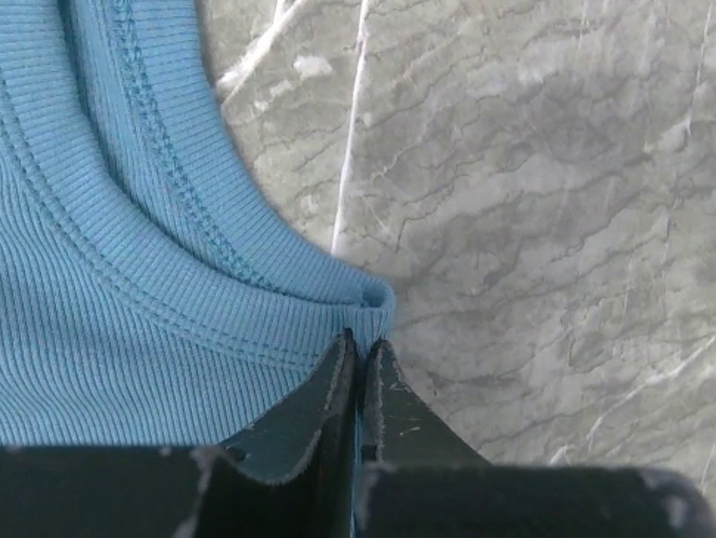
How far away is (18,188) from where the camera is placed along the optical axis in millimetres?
134

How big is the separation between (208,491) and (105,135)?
4.95 inches

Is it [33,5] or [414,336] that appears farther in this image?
[414,336]

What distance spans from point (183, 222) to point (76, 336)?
0.038m

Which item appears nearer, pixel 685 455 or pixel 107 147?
pixel 107 147

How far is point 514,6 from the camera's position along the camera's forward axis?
151 mm

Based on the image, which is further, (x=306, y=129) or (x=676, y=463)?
(x=676, y=463)

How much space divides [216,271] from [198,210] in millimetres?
16

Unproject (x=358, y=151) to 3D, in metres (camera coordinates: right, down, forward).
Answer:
(0.000, -0.030, 0.151)

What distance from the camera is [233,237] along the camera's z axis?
0.483 ft

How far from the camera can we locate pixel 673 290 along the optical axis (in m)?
0.173

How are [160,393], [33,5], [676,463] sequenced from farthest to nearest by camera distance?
[676,463], [160,393], [33,5]

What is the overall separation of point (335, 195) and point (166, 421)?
74 mm

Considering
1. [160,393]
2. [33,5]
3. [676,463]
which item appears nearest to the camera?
[33,5]

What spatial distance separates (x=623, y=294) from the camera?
171 mm

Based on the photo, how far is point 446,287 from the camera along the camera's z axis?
0.528 ft

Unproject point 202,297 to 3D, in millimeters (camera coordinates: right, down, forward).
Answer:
(-39, 7, 148)

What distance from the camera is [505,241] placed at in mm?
161

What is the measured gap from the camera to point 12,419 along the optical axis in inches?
5.79

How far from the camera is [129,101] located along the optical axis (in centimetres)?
13.7

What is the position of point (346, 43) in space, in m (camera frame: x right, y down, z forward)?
(-0.003, -0.056, 0.146)

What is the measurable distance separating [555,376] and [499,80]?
88 mm

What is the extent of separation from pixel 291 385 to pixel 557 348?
0.260 feet
